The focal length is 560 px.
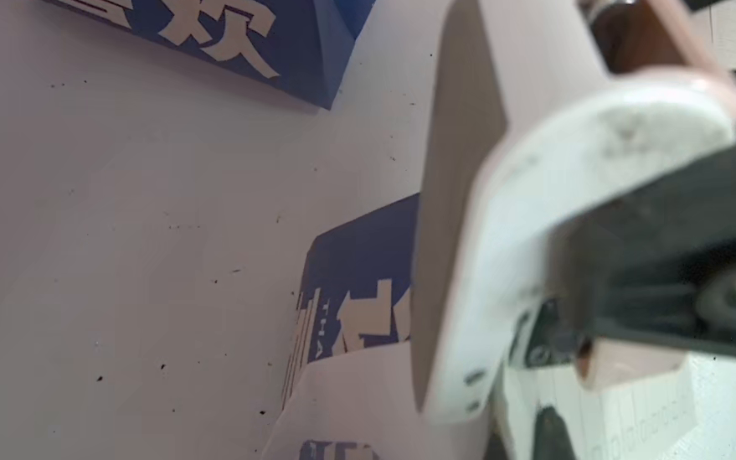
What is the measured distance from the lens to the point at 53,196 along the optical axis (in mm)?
371

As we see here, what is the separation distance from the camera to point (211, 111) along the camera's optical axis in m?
0.383

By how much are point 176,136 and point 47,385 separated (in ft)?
0.435

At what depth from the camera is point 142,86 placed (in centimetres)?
38.6

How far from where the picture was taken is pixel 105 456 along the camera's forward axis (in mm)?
341

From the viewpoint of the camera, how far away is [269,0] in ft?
0.951

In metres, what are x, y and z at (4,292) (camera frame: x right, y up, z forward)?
(-0.177, -0.024, 0.359)

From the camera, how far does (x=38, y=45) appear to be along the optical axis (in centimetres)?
39.1

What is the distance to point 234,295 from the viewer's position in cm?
35.7

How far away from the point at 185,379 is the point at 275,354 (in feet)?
0.146

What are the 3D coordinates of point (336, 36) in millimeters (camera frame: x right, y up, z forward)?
(-17, 106, 332)

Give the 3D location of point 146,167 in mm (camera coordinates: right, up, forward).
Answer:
(-123, 38, 374)

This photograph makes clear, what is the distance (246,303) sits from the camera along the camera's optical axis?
35.6cm

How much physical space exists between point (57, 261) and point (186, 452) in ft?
0.389

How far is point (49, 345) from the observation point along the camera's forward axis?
1.158 feet
